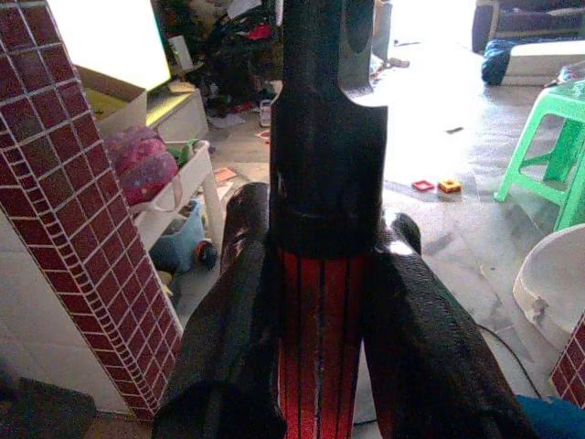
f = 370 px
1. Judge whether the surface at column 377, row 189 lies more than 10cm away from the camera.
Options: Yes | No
No
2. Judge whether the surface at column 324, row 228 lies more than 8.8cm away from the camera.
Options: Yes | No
No
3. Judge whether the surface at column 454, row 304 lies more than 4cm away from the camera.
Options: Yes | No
Yes
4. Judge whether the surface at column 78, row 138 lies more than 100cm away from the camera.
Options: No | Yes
No
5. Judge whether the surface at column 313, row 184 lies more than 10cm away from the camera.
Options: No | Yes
No
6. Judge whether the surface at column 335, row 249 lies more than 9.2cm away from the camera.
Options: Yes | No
No
